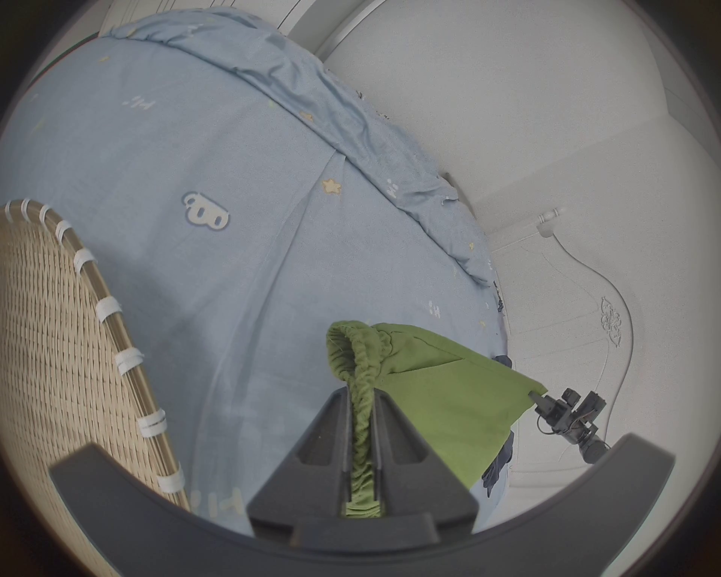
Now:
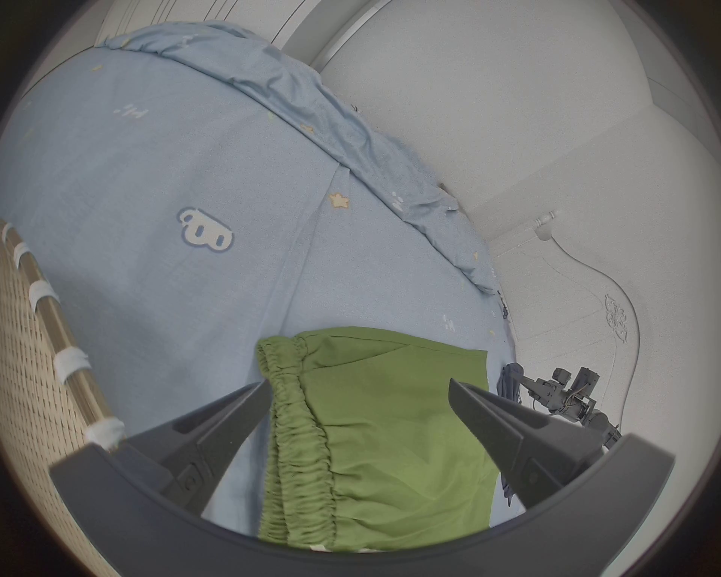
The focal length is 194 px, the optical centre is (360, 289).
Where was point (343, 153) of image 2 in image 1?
[340, 140]
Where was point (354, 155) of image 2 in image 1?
[351, 142]
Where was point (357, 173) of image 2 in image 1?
[353, 160]
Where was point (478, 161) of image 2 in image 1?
[485, 153]
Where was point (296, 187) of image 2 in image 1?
[290, 173]
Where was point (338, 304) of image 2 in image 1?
[320, 281]
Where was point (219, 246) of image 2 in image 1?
[216, 225]
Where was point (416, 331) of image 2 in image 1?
[397, 313]
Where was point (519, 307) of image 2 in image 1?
[514, 301]
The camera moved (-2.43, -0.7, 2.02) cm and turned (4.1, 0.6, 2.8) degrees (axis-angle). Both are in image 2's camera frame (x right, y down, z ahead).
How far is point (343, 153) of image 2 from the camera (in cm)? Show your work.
Same point in image 1: (340, 140)
Lens distortion: too large to triangulate
Estimated depth ≈ 32.6 cm
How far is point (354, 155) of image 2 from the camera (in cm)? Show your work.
Same point in image 1: (351, 142)
Lens distortion: too large to triangulate
Estimated depth ≈ 33.8 cm
